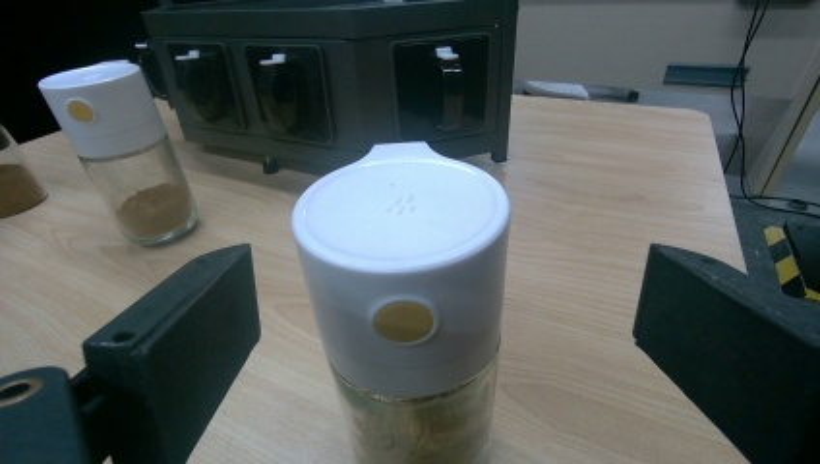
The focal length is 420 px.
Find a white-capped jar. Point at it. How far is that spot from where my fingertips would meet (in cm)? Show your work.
Where the fingertips would meet: at (442, 257), depth ≈ 11.2 cm
White-capped jar: at (97, 95), depth ≈ 26.9 cm
Forward = object depth - fingertip depth = 26.9 - 11.2 = 15.7 cm
Right of the fingertips ≈ -21.0 cm
Down from the fingertips ≈ -9.5 cm
Distance = √(forward² + right² + down²) = √(15.7² + (-21.0)² + (-9.5)²) = 27.9 cm
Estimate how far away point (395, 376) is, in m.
0.113
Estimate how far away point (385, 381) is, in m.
0.116
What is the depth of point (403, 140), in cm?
36.6
